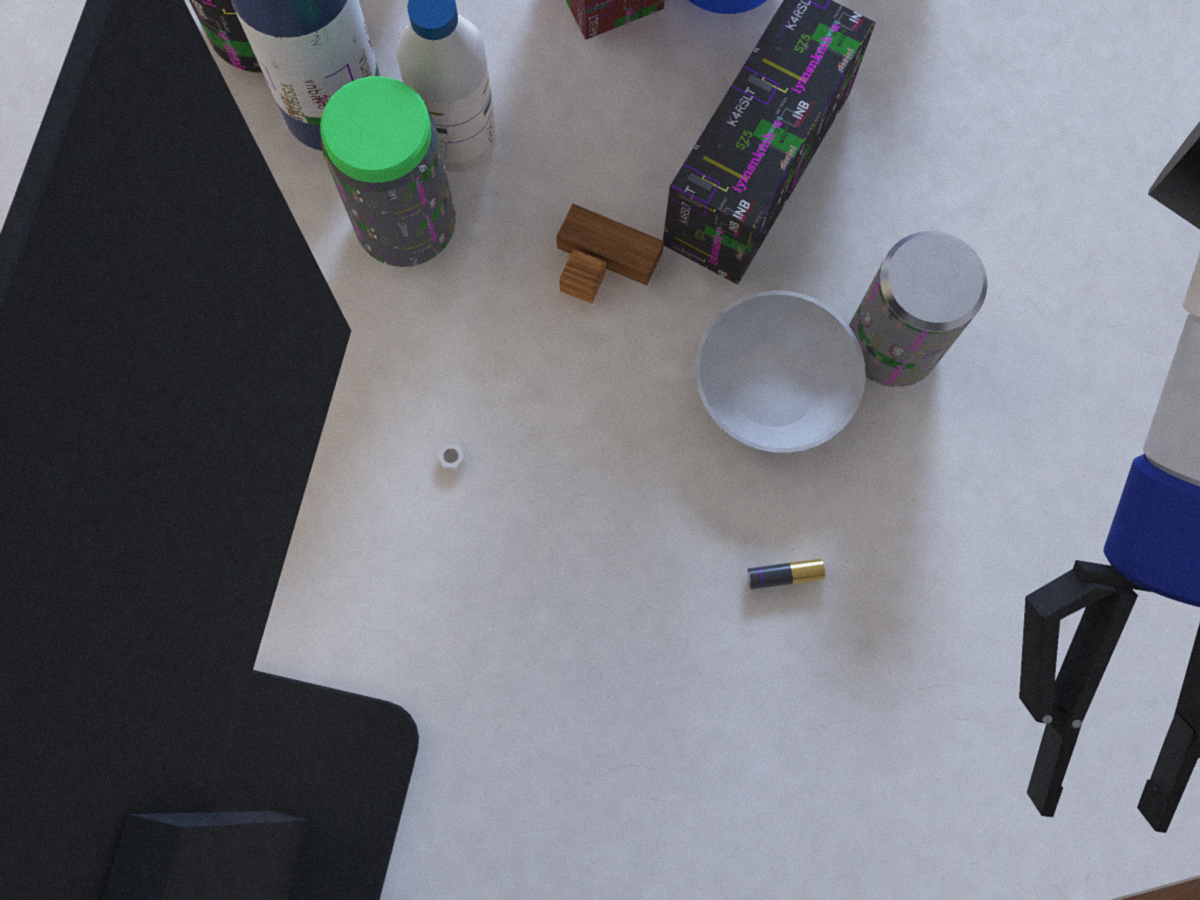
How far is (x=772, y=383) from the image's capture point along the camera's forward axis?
925 millimetres

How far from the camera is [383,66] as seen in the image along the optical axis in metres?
0.99

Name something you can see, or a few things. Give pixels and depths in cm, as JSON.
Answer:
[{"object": "jar", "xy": [389, 170], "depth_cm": 81.1}, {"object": "battery", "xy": [786, 573], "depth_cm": 88.1}]

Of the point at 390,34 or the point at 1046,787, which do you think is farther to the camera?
the point at 390,34

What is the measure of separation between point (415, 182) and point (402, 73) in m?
0.08

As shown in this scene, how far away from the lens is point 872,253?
95.4 centimetres

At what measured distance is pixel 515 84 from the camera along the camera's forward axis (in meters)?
0.99

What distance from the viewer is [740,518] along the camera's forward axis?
0.90 meters

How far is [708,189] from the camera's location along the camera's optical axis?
33.93 inches

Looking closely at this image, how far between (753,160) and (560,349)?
0.609 ft

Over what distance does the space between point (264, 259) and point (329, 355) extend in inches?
5.85

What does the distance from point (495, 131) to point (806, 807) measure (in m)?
0.51

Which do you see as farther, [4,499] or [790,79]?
[790,79]

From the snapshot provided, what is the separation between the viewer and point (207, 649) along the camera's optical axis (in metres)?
0.65

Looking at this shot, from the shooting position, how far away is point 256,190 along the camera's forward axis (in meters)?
0.58

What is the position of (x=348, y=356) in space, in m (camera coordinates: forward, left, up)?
(0.932, 0.175, 0.065)

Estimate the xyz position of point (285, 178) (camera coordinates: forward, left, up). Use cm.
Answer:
(96.6, 22.7, 19.6)

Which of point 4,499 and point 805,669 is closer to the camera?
point 4,499
